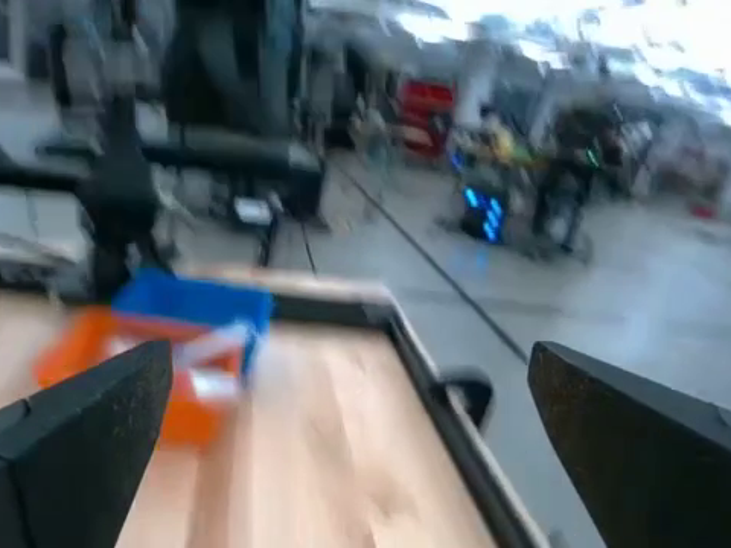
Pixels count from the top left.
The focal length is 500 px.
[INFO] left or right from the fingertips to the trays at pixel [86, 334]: Left
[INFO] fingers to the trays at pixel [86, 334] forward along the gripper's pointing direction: 31.0 centimetres
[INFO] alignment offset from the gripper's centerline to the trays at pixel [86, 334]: 21.3 centimetres to the left, 15.4 centimetres down
